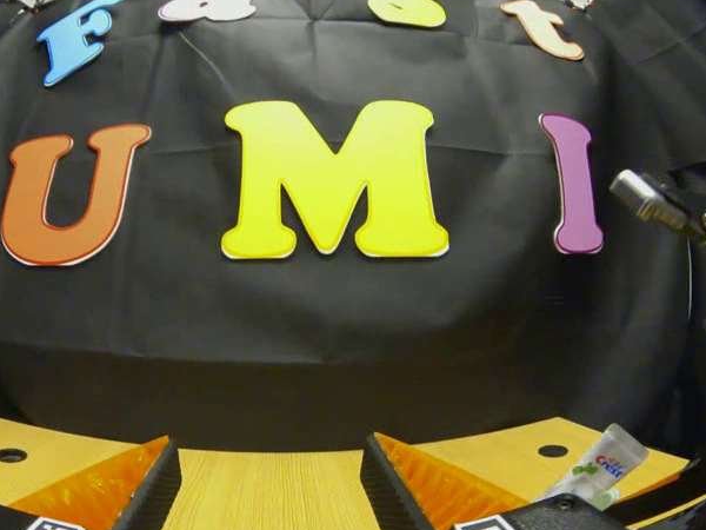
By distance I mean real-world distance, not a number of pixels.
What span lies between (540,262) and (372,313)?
0.323m

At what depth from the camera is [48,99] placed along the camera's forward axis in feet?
1.607

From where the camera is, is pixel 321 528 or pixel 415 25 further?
pixel 415 25

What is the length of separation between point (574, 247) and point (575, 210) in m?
0.080

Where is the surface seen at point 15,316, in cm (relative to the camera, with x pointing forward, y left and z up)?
(41.2, 52.7, -8.4)

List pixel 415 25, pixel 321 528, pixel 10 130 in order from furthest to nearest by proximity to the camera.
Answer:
1. pixel 415 25
2. pixel 10 130
3. pixel 321 528

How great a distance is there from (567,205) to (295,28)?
64.3 cm

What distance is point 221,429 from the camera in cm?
48.5

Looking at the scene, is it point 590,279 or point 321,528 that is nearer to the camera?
point 321,528

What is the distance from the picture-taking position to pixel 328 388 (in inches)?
20.96

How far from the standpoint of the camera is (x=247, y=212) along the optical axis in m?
0.545

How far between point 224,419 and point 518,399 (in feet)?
1.649

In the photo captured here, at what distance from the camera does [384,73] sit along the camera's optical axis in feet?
2.043

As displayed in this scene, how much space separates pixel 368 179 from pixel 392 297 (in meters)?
0.210

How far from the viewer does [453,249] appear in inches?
23.24

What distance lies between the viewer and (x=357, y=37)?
2.081ft

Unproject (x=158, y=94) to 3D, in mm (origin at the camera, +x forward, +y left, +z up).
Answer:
(548, 330, 360)

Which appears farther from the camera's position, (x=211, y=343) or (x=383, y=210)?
(x=383, y=210)

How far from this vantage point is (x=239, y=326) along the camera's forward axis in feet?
1.684

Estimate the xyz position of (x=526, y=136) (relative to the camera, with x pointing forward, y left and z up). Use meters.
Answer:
(0.634, -0.345, 0.281)

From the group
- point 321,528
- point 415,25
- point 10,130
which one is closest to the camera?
point 321,528

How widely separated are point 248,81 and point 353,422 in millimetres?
674

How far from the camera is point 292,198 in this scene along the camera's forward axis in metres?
0.561
